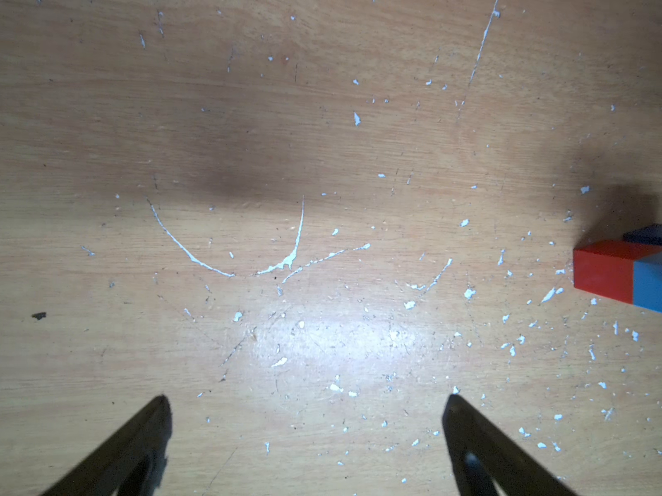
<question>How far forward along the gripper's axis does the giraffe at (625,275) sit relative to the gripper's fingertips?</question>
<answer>Around 11.0 cm</answer>
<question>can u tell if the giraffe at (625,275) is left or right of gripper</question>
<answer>Right</answer>
